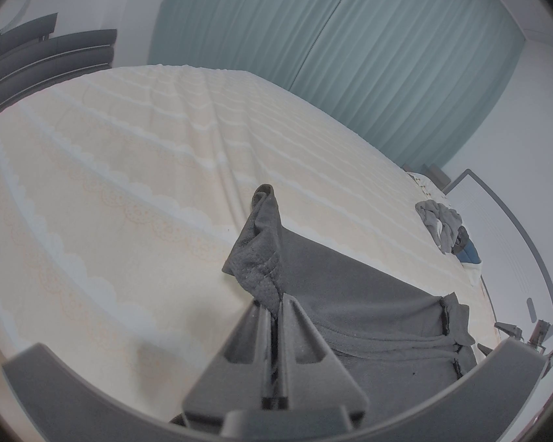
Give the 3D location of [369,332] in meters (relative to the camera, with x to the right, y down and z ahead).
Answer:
(0.091, 0.111, 0.138)

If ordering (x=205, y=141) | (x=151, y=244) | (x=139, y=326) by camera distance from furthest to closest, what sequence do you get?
1. (x=205, y=141)
2. (x=151, y=244)
3. (x=139, y=326)

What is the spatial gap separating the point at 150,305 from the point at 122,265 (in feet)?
0.114

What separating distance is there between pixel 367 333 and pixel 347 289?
0.160 ft

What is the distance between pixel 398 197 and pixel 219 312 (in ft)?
2.049

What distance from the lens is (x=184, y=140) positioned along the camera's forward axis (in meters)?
0.190

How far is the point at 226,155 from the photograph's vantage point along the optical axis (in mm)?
211

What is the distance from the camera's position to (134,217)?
0.366ft

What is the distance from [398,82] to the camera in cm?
97.4

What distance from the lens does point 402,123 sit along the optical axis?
1195mm

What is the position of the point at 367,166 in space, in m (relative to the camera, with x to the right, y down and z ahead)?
(0.327, -0.193, 0.543)

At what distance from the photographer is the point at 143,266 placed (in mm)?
97

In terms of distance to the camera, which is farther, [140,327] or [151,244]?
[151,244]

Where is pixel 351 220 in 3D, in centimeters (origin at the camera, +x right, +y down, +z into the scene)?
(12.0, -0.1, 25.9)

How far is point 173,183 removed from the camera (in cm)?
14.8

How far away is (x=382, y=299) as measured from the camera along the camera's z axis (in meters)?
0.169

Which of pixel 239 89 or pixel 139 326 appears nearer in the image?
pixel 139 326

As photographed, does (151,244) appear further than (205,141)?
No

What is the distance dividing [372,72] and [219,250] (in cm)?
172.4

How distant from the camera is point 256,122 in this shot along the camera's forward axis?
32.6 centimetres

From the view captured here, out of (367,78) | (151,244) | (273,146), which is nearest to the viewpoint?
(151,244)

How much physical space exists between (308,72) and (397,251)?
4.971 ft

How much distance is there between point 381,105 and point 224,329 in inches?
69.97
